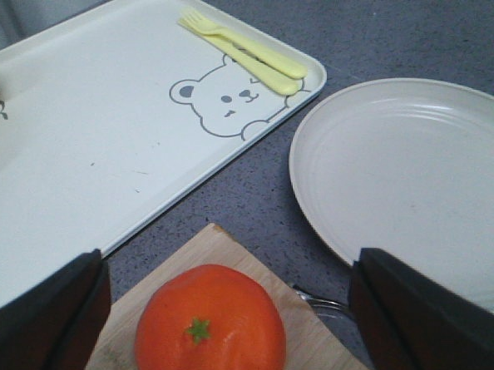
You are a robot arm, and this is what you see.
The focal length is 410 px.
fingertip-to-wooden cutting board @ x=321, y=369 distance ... 0.128 m
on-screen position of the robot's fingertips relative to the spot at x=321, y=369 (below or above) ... above
